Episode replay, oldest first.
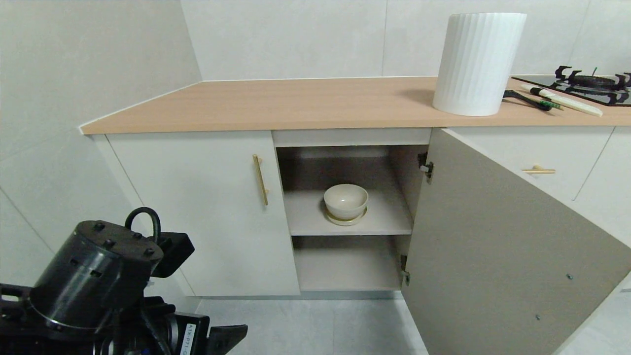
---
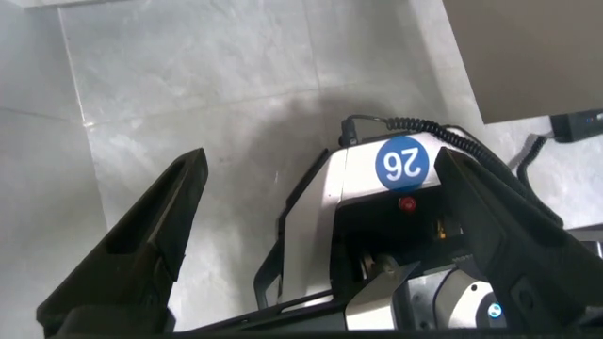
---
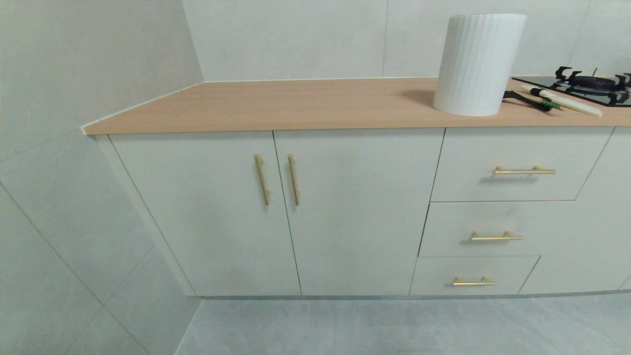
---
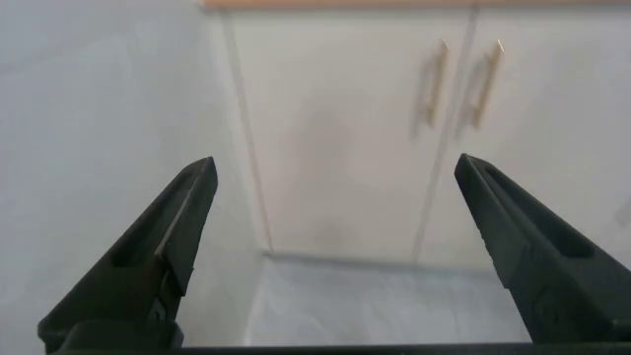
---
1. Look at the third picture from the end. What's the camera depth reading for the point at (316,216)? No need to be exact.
Approximately 0.53 meters
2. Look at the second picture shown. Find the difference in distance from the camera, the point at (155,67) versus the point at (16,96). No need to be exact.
Approximately 0.19 meters
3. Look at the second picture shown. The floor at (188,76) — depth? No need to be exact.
Approximately 0.70 meters
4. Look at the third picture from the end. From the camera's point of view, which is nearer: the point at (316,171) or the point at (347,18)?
The point at (316,171)
